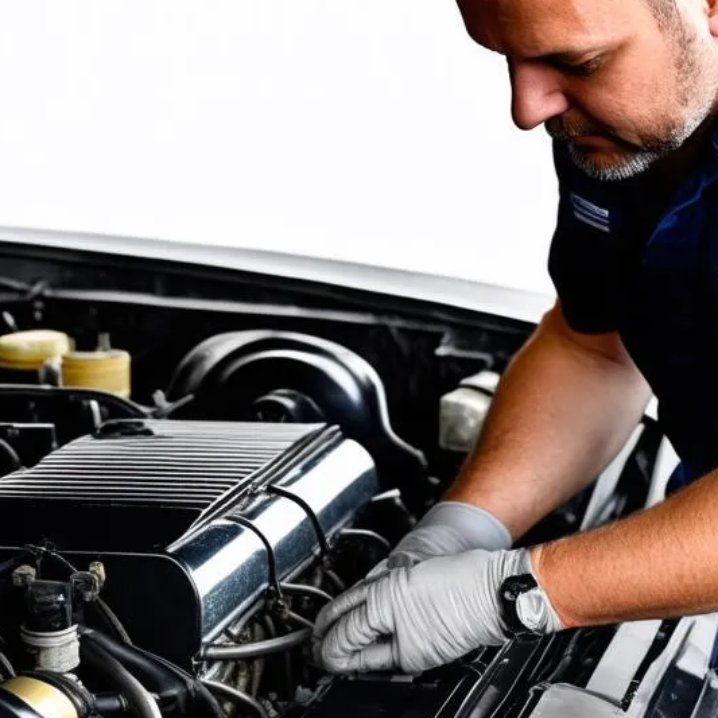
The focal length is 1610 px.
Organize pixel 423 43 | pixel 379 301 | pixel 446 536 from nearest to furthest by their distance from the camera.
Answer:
pixel 446 536 → pixel 379 301 → pixel 423 43

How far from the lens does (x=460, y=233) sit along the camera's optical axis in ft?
16.8

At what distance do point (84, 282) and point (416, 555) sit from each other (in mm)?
900

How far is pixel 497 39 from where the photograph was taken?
1.42 m

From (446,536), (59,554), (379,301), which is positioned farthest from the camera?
(379,301)

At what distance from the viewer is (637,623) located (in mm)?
1456

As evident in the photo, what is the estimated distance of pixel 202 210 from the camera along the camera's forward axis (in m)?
5.36

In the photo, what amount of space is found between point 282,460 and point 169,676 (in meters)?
0.35

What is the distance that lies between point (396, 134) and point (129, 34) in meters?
0.96

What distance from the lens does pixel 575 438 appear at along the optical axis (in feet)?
5.83

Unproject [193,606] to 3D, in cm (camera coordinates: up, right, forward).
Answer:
(-20, -14, 133)

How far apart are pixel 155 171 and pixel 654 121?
4069 mm

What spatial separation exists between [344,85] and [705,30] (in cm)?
379

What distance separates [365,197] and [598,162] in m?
3.69

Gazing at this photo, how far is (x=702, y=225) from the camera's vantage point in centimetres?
157

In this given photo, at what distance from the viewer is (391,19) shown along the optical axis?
507 cm

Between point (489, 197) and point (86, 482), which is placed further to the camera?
point (489, 197)

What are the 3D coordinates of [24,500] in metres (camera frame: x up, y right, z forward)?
(-0.12, -0.30, 1.44)

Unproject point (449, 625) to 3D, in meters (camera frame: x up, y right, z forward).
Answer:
(-0.23, 0.08, 1.40)

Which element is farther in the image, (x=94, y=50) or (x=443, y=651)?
(x=94, y=50)

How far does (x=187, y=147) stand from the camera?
532 centimetres

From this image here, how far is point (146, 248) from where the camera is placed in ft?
7.86
